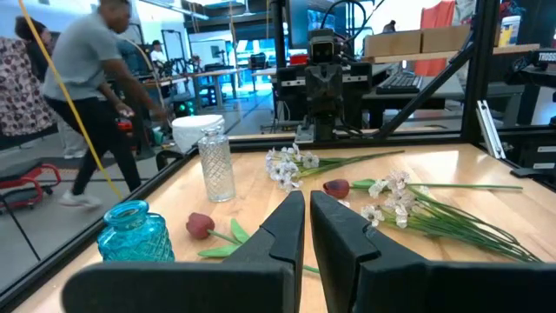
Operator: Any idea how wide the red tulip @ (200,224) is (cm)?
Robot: 4.0
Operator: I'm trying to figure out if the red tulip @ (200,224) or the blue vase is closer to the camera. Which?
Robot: blue vase
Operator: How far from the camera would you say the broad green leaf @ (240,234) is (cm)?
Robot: 39.5
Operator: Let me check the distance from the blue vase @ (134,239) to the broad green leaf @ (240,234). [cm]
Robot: 19.1
